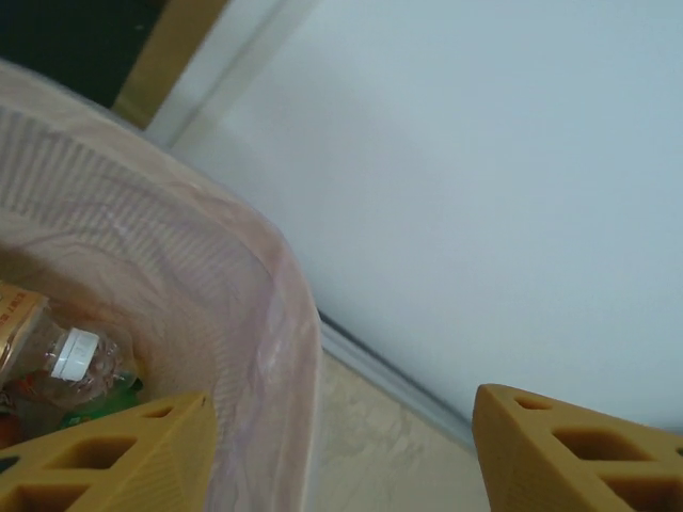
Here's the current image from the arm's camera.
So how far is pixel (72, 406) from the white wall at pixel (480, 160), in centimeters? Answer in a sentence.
The distance separating pixel (72, 406) and the white wall at pixel (480, 160) is roughly 44.3 cm.
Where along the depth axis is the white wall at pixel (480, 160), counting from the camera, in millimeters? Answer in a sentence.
Seen from the camera, the white wall at pixel (480, 160) lies at a depth of 465 mm.
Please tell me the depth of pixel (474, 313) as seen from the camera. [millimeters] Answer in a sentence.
In camera coordinates, pixel (474, 313) has a depth of 644 mm.
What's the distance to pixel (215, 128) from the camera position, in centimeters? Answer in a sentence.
The camera is separated from pixel (215, 128) by 52.6 cm.
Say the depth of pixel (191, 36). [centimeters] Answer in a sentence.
Pixel (191, 36) sits 44.4 cm from the camera.
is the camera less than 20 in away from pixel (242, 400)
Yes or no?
yes
